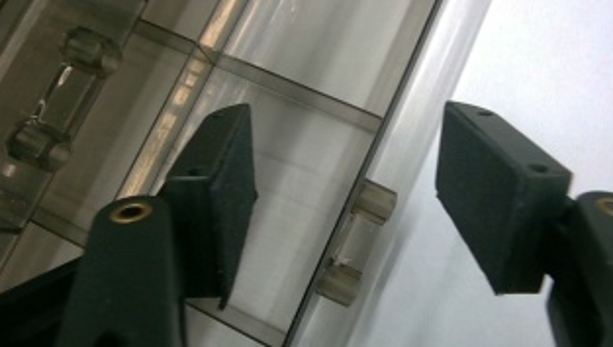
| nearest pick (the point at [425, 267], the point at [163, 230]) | The point at [163, 230]. |
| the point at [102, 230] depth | 0.070 m. |
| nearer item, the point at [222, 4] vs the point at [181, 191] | The point at [181, 191]. |
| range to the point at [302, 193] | 0.147 m. |
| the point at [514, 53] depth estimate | 0.144 m. |
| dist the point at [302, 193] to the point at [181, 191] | 0.073 m. |
